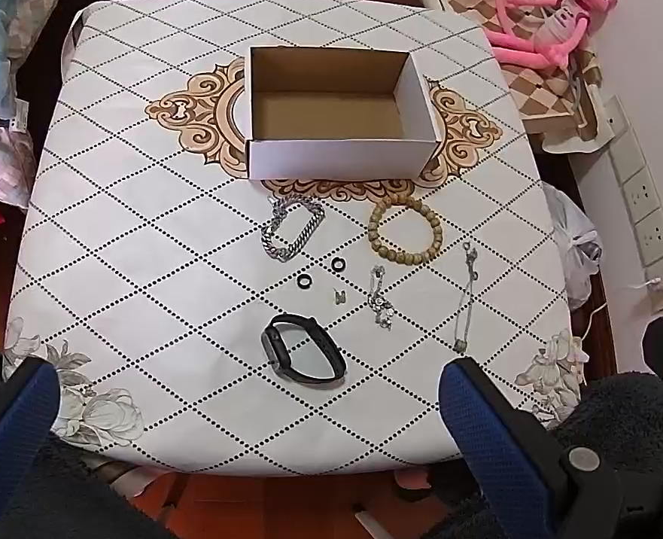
Q1. Along the camera's optical axis, how much farther is the spot at (624, 135) than the spot at (445, 249)? I need it in mm.
A1. Roughly 339 mm

Q2. The spot at (348, 415) is how far from the spot at (445, 249)? I need it in mm.
A2. Roughly 185 mm

Q3. Guess how far the spot at (111, 209) is from the lens. I need it in mm.
A3. Roughly 402 mm

Q4. Report the depth value at the spot at (119, 302). I need it in mm.
A4. Roughly 377 mm

Q5. What depth would a depth sensor at the camera report for the spot at (564, 16)? I need it in mm.
A5. Roughly 792 mm

Q6. What distance is the spot at (39, 260) from the camera at? I need it in mm.
A6. Roughly 372 mm

Q7. what depth is the spot at (348, 415) at
I need it in mm.
A7. Roughly 382 mm

Q8. What is the true 3D distance from the spot at (624, 135) to the spot at (39, 260)? I need it in mm.
A8. Roughly 1018 mm

